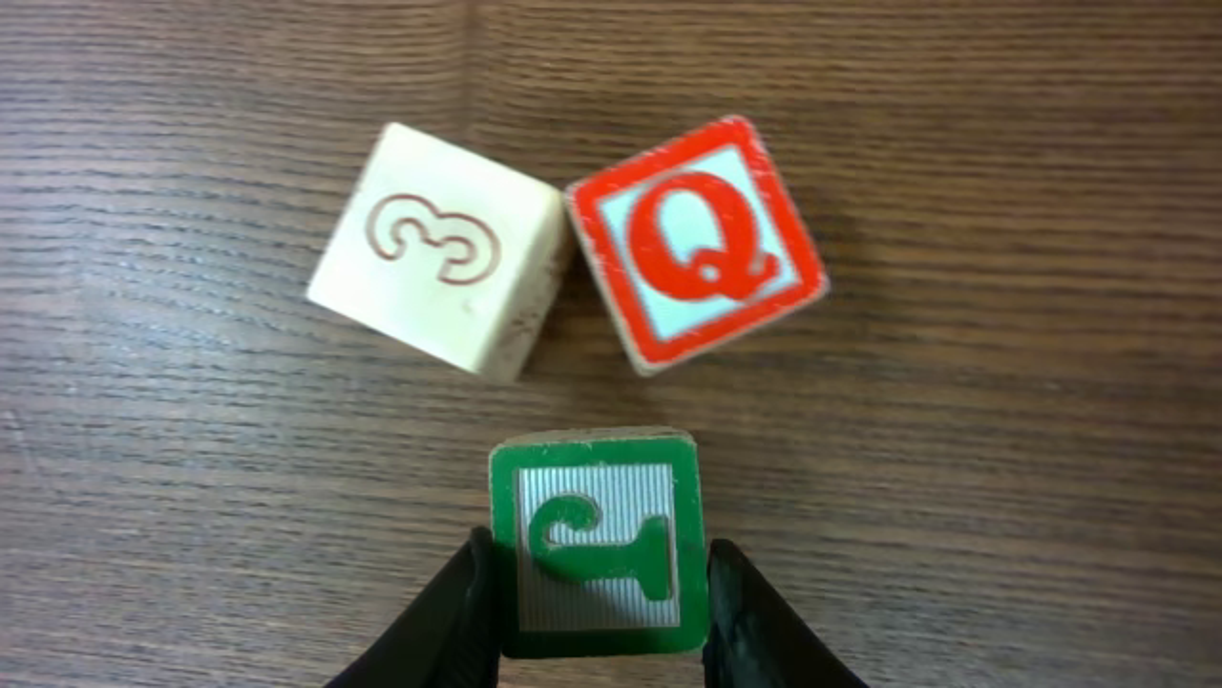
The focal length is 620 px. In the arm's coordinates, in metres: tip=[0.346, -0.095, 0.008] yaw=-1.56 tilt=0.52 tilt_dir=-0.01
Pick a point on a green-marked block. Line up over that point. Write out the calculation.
Green-marked block: pixel (596, 488)
Where the gripper would land: (603, 570)
Error right in the image ≈ -0.001 m
Error up in the image ≈ 0.013 m
Image right, in the arm's axes = (cos(yaw), sin(yaw)) = (cos(-1.56), sin(-1.56)) = (0.011, -1.000)
Image up, in the arm's axes = (-sin(yaw), cos(yaw)) = (1.000, 0.011)
Move = error right * image right + error up * image up = -0.001 * (0.011, -1.000) + 0.013 * (1.000, 0.011) = (0.013, 0.001) m
New position = tip + move = (0.346, -0.095) + (0.013, 0.001) = (0.359, -0.094) m
Length of the move = sqrt(0.013^2 + 0.001^2) = 0.013 m
Lined up before moving (within 0.02 m)? 0.013 < 0.02, so yes
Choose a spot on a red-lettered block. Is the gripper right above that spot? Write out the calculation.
Red-lettered block: pixel (707, 266)
Where the gripper would land: (603, 570)
Error right in the image ≈ 0.015 m
Error up in the image ≈ 0.045 m
Image right, in the arm's axes = (cos(yaw), sin(yaw)) = (cos(-1.56), sin(-1.56)) = (0.011, -1.000)
Image up, in the arm's axes = (-sin(yaw), cos(yaw)) = (1.000, 0.011)
Move = error right * image right + error up * image up = 0.015 * (0.011, -1.000) + 0.045 * (1.000, 0.011) = (0.045, -0.015) m
New position = tip + move = (0.346, -0.095) + (0.045, -0.015) = (0.391, -0.110) m
Length of the move = sqrt(0.045^2 + (-0.015)^2) = 0.047 m
Lined up (within 0.02 m)? 0.047 >= 0.02, so no
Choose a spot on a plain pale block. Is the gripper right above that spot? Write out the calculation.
Plain pale block: pixel (447, 255)
Where the gripper would land: (603, 570)
Error right in the image ≈ -0.022 m
Error up in the image ≈ 0.047 m
Image right, in the arm's axes = (cos(yaw), sin(yaw)) = (cos(-1.56), sin(-1.56)) = (0.011, -1.000)
Image up, in the arm's axes = (-sin(yaw), cos(yaw)) = (1.000, 0.011)
Move = error right * image right + error up * image up = -0.022 * (0.011, -1.000) + 0.047 * (1.000, 0.011) = (0.047, 0.023) m
New position = tip + move = (0.346, -0.095) + (0.047, 0.023) = (0.393, -0.072) m
Length of the move = sqrt(0.047^2 + 0.023^2) = 0.052 m
Lined up (within 0.02 m)? 0.052 >= 0.02, so no
